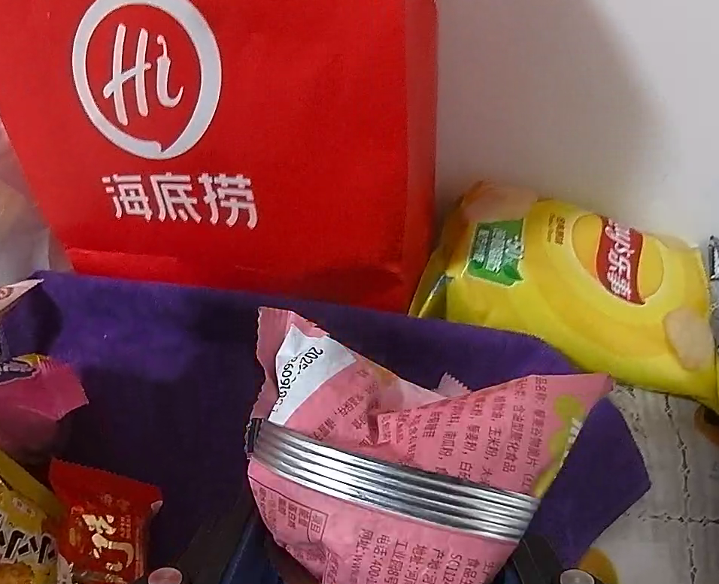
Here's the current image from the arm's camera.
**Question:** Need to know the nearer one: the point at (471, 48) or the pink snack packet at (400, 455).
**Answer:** pink snack packet at (400, 455)

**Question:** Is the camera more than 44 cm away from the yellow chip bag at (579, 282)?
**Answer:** no

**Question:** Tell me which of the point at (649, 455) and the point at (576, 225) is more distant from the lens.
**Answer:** point at (576, 225)

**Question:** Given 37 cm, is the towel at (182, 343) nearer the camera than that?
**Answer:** yes

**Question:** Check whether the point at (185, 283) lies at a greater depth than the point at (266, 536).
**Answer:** yes

